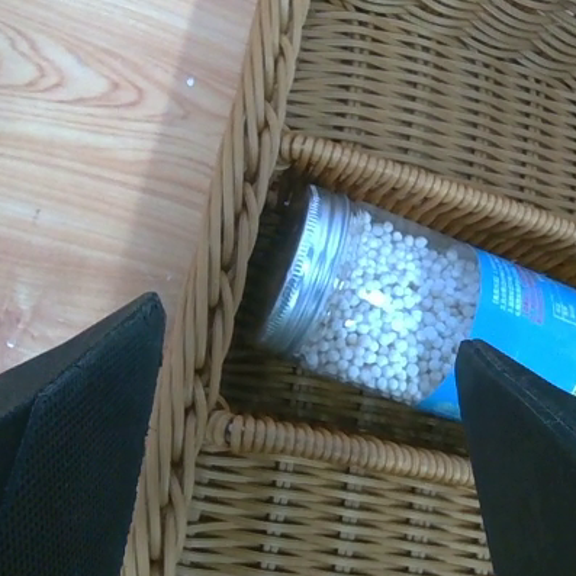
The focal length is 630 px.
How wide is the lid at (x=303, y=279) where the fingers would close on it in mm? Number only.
21
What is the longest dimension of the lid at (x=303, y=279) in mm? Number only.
51
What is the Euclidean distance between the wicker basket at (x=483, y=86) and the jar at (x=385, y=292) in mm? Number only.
133
